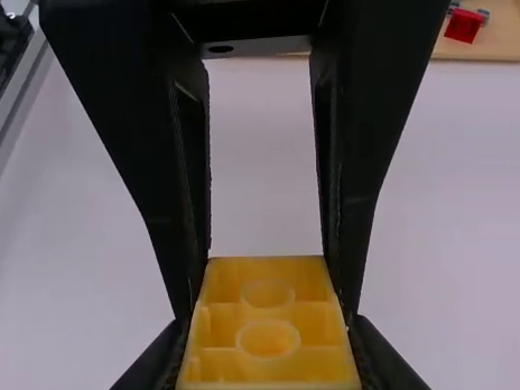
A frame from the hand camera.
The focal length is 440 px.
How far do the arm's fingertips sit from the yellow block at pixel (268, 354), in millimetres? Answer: roughly 7 mm
